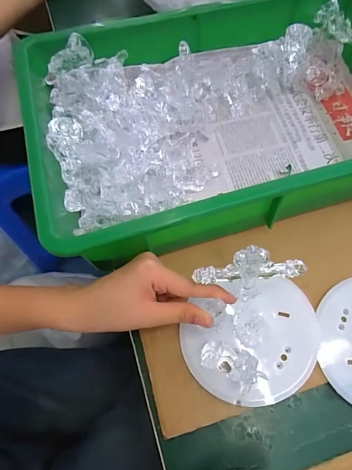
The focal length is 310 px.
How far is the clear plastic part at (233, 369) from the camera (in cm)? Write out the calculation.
Opposite edges: (206, 343), (257, 383)
Actual span ≈ 5.9 cm
Span in pixels = √((257 - 206)² + (383 - 343)²) = 65 px
Depth = focal length × actual span / span in pixels = 310 × 5.9 / 65 = 28.1 cm
